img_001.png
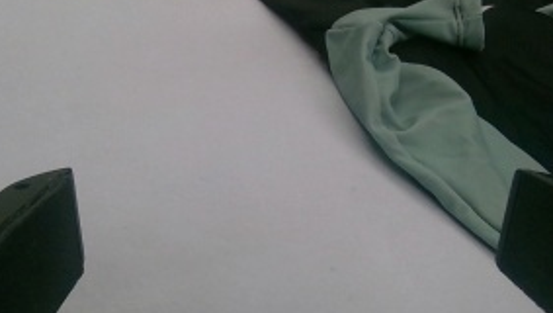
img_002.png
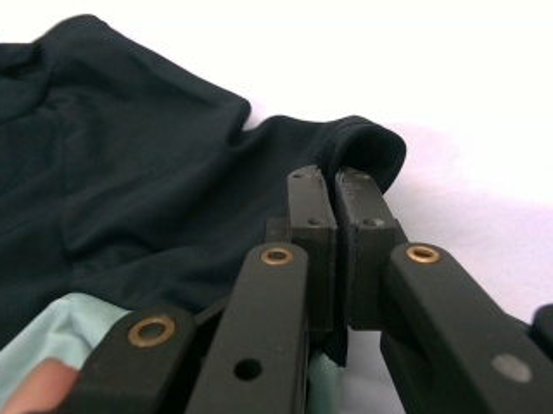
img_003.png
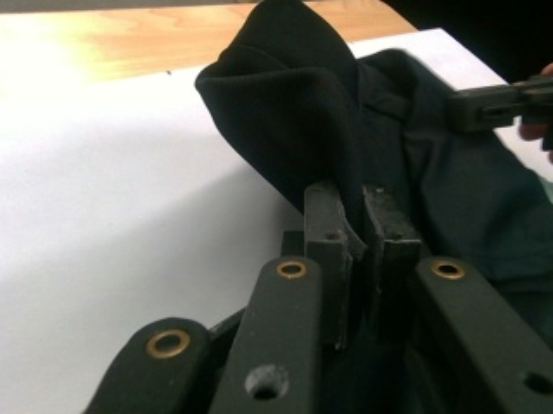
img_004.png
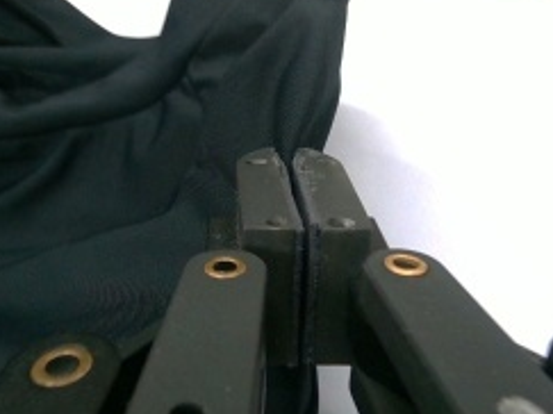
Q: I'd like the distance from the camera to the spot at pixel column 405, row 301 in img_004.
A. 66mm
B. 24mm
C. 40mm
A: A
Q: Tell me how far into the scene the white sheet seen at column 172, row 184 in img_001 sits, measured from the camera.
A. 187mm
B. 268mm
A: A
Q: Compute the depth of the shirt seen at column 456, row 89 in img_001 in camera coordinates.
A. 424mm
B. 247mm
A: B
